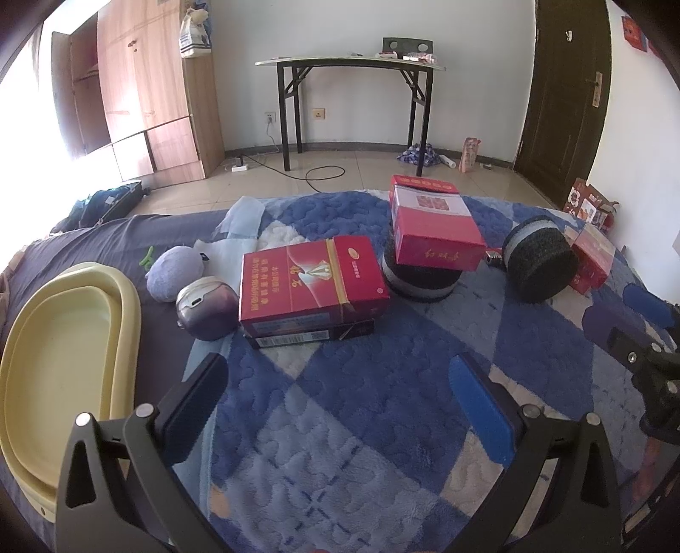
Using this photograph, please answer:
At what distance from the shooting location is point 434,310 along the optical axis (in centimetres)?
19.2

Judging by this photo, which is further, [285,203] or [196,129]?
[196,129]

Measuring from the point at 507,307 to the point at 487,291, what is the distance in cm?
2.3

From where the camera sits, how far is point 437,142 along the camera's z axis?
5.658 ft

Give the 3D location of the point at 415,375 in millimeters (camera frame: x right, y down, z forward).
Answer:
(51, 60, 160)

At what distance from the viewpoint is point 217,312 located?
163 millimetres

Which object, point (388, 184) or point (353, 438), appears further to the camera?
point (388, 184)

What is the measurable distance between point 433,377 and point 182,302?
174 millimetres

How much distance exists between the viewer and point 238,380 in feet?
0.520

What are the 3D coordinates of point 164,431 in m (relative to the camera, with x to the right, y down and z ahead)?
(-0.050, 0.044, 0.056)

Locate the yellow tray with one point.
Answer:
(64, 366)

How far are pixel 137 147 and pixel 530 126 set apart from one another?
2980 millimetres

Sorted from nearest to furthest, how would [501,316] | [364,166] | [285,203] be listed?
[501,316], [285,203], [364,166]

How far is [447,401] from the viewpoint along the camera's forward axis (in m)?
0.146

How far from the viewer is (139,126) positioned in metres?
1.121

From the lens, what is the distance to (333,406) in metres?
0.149

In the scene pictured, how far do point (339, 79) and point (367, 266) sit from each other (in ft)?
5.968

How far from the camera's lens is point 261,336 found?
15.7 cm
